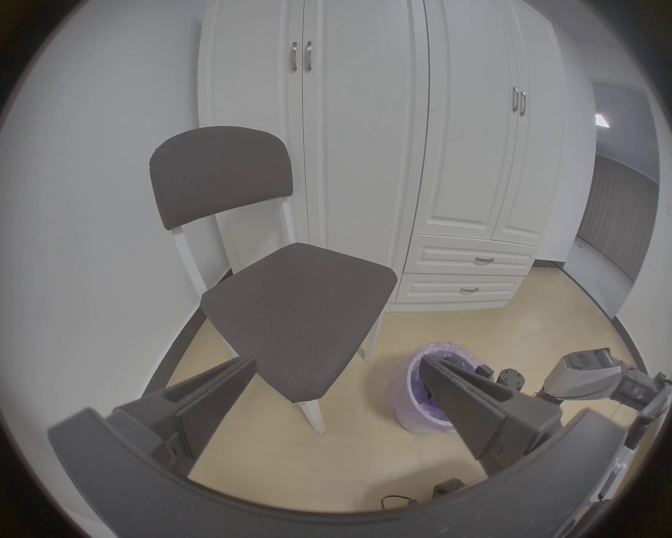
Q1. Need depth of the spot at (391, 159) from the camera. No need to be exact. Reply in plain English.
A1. The spot at (391, 159) appears at a camera distance of 0.53 meters.

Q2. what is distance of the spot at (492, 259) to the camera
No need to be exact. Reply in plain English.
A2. The range from the camera to the spot at (492, 259) is 0.69 meters.

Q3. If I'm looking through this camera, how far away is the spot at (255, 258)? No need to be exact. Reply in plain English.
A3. Along the camera's viewing axis, the spot at (255, 258) is 0.76 meters out.

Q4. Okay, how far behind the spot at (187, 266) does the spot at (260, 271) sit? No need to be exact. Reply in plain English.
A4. With the spot at (187, 266) set to zero depth, the spot at (260, 271) sits at 0.11 meters.

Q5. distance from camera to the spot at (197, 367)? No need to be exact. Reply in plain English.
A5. The range from the camera to the spot at (197, 367) is 0.61 meters.

